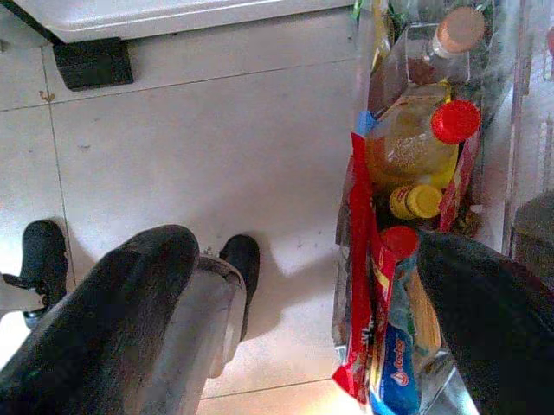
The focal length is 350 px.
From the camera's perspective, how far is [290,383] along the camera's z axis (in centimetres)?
66.3

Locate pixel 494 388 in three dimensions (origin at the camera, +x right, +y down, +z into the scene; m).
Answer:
(0.043, 0.037, 0.069)

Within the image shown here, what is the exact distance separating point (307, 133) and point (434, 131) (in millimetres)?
415

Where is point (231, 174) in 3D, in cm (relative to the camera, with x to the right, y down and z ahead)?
(-8.5, -5.4, 65.0)

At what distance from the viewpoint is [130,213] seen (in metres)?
0.648

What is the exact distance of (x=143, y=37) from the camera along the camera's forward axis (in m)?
0.644

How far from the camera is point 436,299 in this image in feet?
0.299

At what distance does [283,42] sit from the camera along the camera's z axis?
647 mm

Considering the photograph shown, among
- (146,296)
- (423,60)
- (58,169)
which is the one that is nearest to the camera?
(146,296)

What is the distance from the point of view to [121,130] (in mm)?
646

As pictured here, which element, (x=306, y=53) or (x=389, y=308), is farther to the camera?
(x=306, y=53)

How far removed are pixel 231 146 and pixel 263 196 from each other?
0.110m

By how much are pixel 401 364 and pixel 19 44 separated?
0.798 meters

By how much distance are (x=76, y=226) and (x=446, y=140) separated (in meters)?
0.641

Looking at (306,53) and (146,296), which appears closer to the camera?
(146,296)

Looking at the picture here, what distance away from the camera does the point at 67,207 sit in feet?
2.125

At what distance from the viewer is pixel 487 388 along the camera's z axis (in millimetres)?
71

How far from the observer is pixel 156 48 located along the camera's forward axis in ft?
2.115

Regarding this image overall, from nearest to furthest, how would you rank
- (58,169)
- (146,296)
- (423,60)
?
(146,296)
(423,60)
(58,169)

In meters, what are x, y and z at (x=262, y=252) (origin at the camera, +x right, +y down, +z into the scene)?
(-0.028, 0.092, 0.655)

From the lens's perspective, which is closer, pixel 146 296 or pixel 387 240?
pixel 146 296

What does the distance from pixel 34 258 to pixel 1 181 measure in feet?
0.540

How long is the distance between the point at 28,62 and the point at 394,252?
2.393 ft
